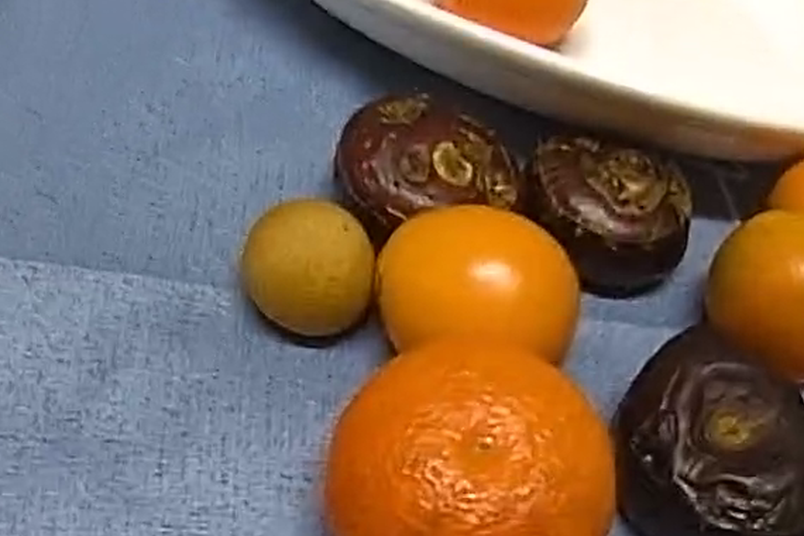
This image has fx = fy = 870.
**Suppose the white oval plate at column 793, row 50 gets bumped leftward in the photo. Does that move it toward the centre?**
Yes.

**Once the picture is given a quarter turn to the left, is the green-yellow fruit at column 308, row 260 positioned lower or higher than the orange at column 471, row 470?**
Lower.

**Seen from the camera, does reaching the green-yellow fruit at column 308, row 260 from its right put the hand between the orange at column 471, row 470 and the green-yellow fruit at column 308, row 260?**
Yes.

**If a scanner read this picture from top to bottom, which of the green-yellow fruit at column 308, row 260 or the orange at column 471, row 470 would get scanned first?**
The green-yellow fruit.

